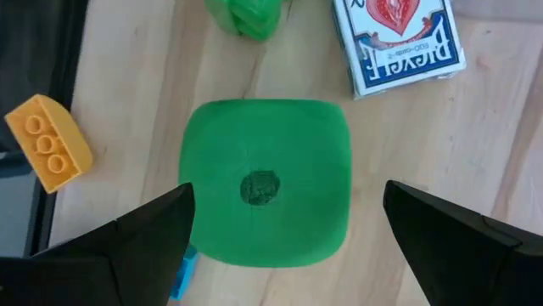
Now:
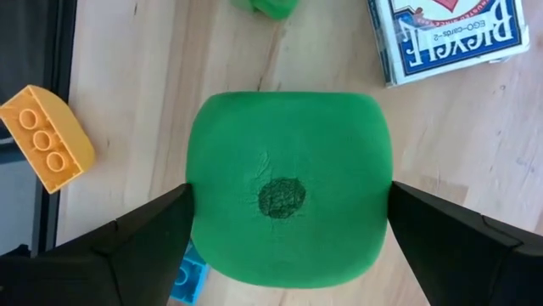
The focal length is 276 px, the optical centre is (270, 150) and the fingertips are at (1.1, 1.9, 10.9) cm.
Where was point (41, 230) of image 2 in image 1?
[36, 232]
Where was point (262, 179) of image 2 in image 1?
[243, 172]
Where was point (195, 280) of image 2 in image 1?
[181, 277]
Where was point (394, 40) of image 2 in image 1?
[356, 57]
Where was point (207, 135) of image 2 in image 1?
[197, 136]
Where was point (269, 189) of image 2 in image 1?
[249, 180]
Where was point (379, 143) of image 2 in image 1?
[342, 141]
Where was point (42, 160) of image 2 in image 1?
[44, 162]
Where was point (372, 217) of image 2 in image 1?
[338, 203]
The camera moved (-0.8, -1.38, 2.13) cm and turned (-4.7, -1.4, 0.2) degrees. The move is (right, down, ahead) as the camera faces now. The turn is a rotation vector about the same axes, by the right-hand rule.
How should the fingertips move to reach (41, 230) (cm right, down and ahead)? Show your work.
Match in image 1: (36, 232)
Lens distortion: small
Without the rotation = (36, 232) rotated by (4.7, 1.4, -0.2) degrees = (52, 207)
Disparity in y = 207 − 230 = -23 px
Pixels from centre = 207 − 150 = 57 px
Depth = (focal length × move down − pixels from centre × move ahead) ÷ disparity = (276 × (-1.38) − 57 × 2.13) ÷ (-23) = (-380.88 − 121.41) ÷ (-23) = -502.29 ÷ (-23) = 21.8 cm
Right of the camera ≈ -18.3 cm
Down from the camera ≈ 6.4 cm
From the fingertips = (right, down, depth) − fingertips = (-18.3, 6.4, 21.8) − (1.1, 1.9, 10.9) = (-19.4, 4.5, 10.9) cm
If I closed now, would that point be between the fingertips? no
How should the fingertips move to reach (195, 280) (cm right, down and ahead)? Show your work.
Match in image 1: (181, 277)
Lens distortion: small
Without the rotation = (181, 277) rotated by (4.7, 1.4, -0.2) degrees = (192, 250)
Disparity in y = 250 − 280 = -30 px
Pixels from centre = 250 − 150 = 100 px
Depth = (focal length × move down − pixels from centre × move ahead) ÷ disparity = (276 × (-1.38) − 100 × 2.13) ÷ (-30) = (-380.88 − 213) ÷ (-30) = -593.88 ÷ (-30) = 19.8 cm
Right of the camera = (x − centre x) × depth ÷ focal length = (195 − 270) × 19.8 ÷ 276 = -5.4 cm
Down from the camera = (y − centre y) × depth ÷ focal length = (280 − 150) × 19.8 ÷ 276 = 9.3 cm
From the fingertips = (right, down, depth) − fingertips = (-5.4, 9.3, 19.8) − (1.1, 1.9, 10.9) = (-6.5, 7.4, 8.9) cm
If I closed now, would that point be between the fingertips? no
